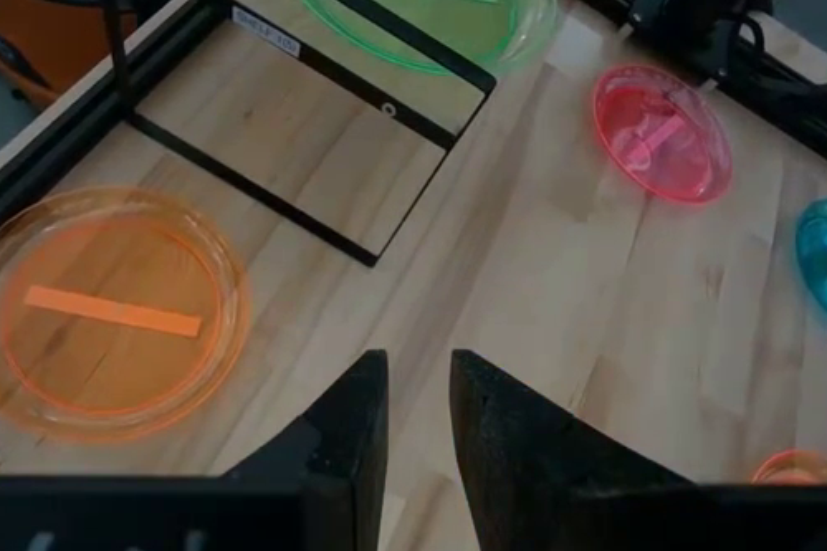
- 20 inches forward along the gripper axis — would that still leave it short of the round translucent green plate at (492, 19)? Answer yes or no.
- no
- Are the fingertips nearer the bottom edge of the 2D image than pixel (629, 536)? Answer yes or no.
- no
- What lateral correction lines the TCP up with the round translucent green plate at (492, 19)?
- 1.9 inches right
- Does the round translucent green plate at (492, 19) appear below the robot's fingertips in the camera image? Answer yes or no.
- no
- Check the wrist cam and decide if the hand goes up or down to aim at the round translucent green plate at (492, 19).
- up
